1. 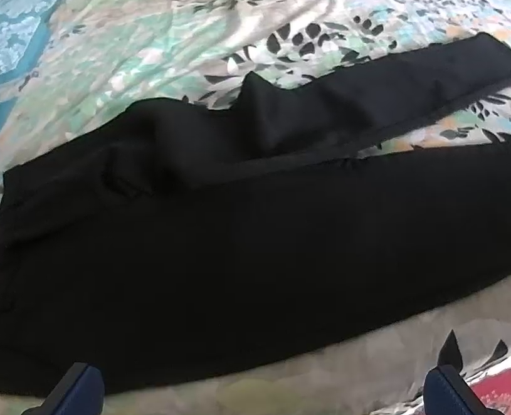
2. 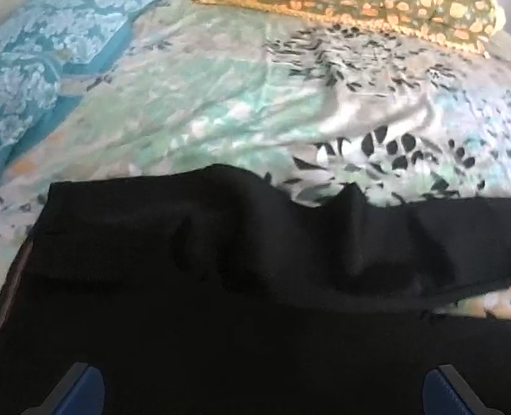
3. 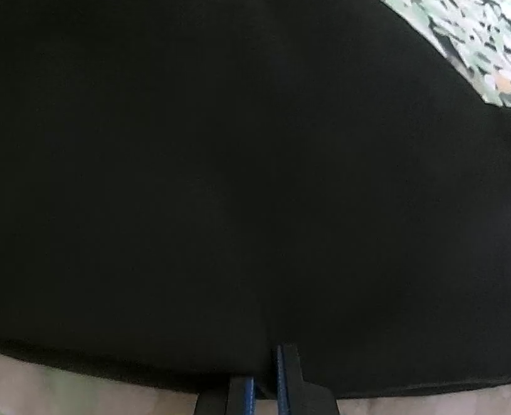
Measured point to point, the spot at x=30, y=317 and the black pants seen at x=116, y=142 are 6.7 centimetres apart.
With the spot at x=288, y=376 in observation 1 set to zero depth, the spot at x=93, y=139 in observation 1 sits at 25.0 centimetres.
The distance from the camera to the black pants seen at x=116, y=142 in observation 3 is 13.1 centimetres.
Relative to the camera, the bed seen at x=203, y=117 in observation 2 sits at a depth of 65.0 centimetres.
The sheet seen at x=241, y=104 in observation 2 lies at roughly 68.7 centimetres from the camera.
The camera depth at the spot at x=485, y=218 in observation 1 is 33.5 centimetres.
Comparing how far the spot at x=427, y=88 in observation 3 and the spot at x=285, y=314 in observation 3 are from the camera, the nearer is the spot at x=285, y=314 in observation 3.
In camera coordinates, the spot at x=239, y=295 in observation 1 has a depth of 33.0 centimetres.
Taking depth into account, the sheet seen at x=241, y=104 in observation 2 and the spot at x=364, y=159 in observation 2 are 24.2 centimetres apart.
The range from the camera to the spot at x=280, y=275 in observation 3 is 13.6 centimetres.
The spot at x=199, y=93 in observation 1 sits 57.9 centimetres from the camera.
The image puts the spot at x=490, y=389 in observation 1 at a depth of 60.1 centimetres.
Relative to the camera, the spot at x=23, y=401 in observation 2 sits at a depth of 28.1 centimetres.
